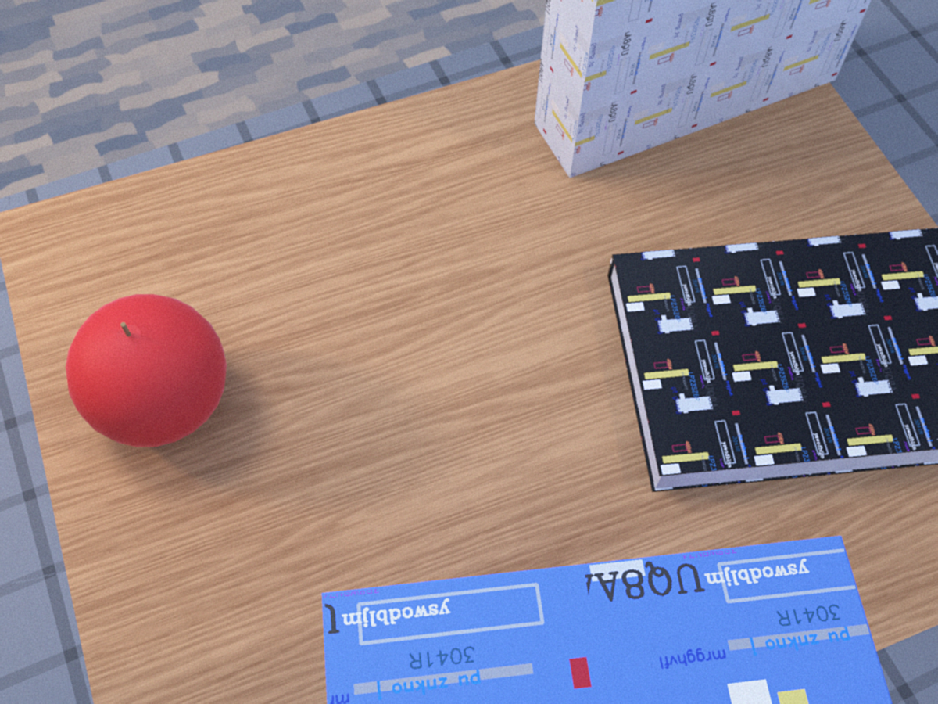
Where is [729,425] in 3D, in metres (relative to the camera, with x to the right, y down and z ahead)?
(0.142, 0.040, 0.565)

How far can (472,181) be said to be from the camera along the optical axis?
0.675 metres

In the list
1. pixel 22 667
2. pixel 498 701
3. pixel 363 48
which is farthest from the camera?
pixel 363 48

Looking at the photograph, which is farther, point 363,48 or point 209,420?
point 363,48

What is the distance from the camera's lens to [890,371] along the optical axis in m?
0.583

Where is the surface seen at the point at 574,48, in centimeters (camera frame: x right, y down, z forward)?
(6.1, -17.4, 59.5)

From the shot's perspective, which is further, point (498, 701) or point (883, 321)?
point (883, 321)

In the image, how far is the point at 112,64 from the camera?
1.675 m

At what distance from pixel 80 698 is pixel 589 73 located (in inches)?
16.92

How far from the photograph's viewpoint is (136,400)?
522 millimetres

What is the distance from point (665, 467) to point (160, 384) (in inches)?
10.46

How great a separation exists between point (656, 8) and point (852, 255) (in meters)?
0.188

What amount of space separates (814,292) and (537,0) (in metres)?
1.284

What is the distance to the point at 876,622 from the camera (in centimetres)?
53.7

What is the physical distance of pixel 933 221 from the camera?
0.663 meters

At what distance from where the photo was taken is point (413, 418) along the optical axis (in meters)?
0.591

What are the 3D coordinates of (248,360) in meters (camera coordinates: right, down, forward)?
(-0.129, 0.005, 0.607)

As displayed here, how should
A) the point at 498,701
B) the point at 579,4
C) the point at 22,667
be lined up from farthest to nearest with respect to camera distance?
the point at 579,4
the point at 22,667
the point at 498,701

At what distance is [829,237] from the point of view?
0.627m

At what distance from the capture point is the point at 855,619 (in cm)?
30.5

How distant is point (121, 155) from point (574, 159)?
3.655 feet

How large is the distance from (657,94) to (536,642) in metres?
0.430
